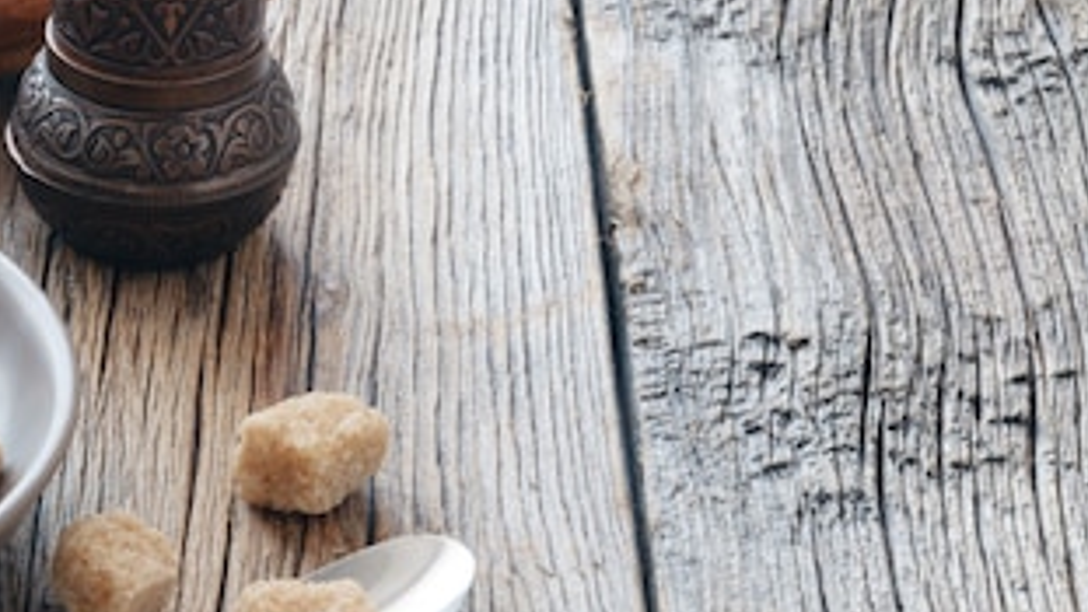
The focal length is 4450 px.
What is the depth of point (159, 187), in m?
0.82
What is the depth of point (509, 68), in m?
0.90
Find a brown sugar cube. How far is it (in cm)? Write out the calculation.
Position in the image: (309, 452)
Edge pixels: (232, 477), (390, 424)
Apparent size = sqrt((390 - 232)^2 + (477 - 424)^2) = 167 px
Physical size: about 2.8 cm
Depth = focal length * physical size / apparent size = 4450 * 2.8 / 167 = 74.6 cm
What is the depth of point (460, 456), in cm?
77.8
